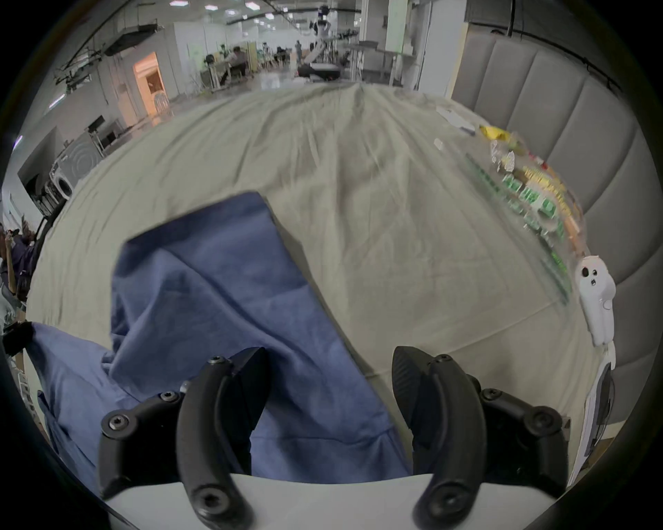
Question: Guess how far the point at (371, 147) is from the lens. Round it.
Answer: 17 centimetres

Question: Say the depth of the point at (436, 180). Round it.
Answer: 15 centimetres

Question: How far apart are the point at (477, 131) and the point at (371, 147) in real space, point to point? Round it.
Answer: 23 centimetres

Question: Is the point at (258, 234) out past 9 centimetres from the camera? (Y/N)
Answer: Y

